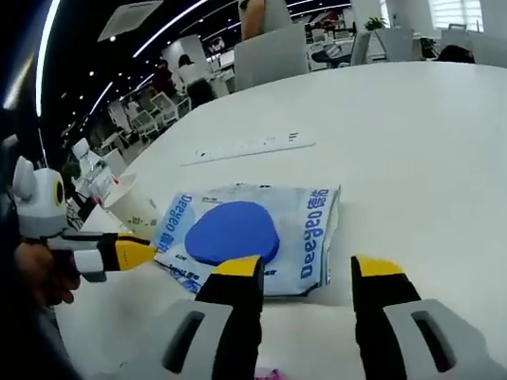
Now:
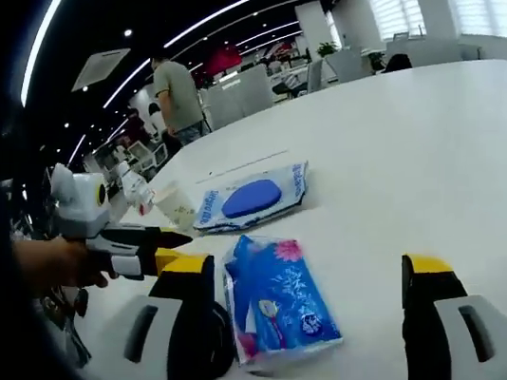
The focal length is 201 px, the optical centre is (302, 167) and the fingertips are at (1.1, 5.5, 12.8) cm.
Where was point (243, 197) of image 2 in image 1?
[218, 227]
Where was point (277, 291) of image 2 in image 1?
out of view
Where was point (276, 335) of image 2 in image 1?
out of view
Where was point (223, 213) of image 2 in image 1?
[185, 247]
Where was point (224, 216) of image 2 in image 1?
[186, 252]
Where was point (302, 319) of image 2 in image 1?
out of view
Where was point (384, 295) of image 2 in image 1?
out of view
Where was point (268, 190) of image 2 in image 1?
[258, 229]
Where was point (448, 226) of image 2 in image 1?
out of view
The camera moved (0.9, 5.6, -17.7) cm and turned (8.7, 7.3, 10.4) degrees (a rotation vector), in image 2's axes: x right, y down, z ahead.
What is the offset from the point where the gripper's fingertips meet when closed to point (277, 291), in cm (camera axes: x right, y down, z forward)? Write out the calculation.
Match in image 1: out of view, so can't triangulate
Depth by eye ~ 16.0 cm
Right of the camera ~ -2.3 cm
Down from the camera ~ 11.5 cm
Offset = (right, down, depth) - fingertips = (-2.3, 11.5, 16.0) - (1.1, 5.5, 12.8) = (-3.4, 6.0, 3.2) cm
Between the fingers? no
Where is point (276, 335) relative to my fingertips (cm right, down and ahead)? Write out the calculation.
Match in image 1: out of view, so can't triangulate
Depth by eye ~ 11.7 cm
Right of the camera ~ -2.1 cm
Down from the camera ~ 13.4 cm
Offset = (right, down, depth) - fingertips = (-2.1, 13.4, 11.7) - (1.1, 5.5, 12.8) = (-3.2, 7.9, -1.1) cm
Between the fingers? no
